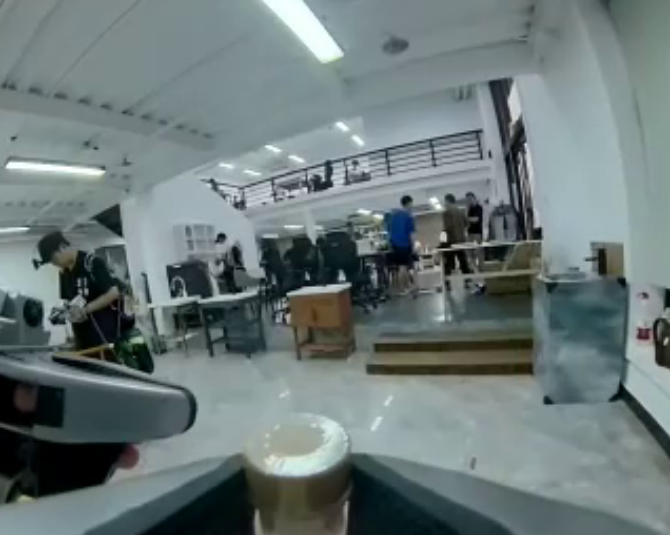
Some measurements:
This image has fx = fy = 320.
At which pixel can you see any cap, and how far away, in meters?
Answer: (298, 462), 0.09 m
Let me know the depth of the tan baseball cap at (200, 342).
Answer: Not found
